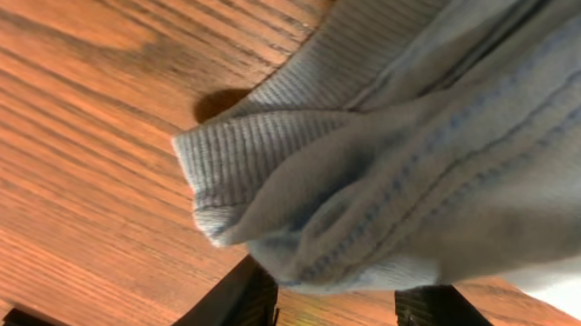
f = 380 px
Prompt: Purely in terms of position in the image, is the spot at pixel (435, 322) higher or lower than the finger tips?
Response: lower

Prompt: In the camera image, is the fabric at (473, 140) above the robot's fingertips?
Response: yes

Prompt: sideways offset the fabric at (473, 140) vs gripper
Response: 2.4cm to the right

